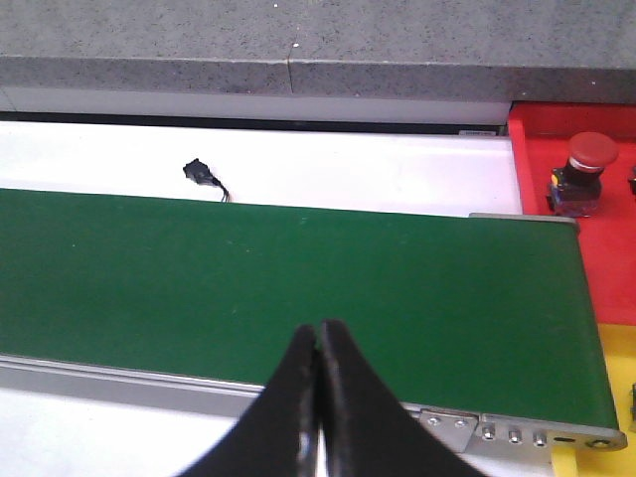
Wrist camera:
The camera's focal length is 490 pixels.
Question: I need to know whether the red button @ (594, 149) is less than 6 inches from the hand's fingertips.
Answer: nope

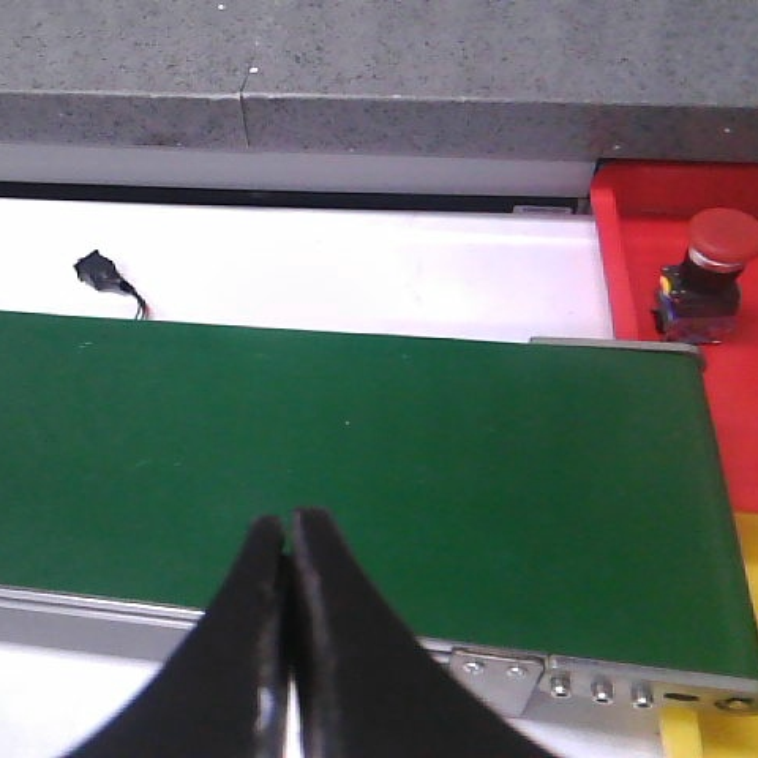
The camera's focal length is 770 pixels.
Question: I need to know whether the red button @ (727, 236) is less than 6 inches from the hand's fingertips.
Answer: nope

